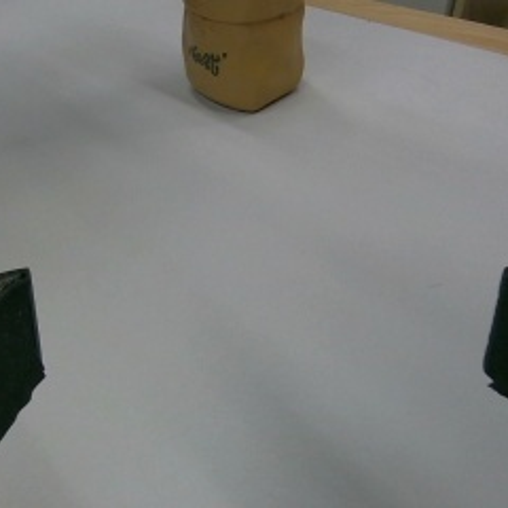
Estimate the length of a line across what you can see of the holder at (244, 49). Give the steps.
True size: about 7.9 cm
Edges: (183, 56), (303, 56)
Size in the image = 303 - 183 = 120 px
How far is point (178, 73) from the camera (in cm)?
35.8
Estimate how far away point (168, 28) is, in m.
0.43
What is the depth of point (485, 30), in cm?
40.1
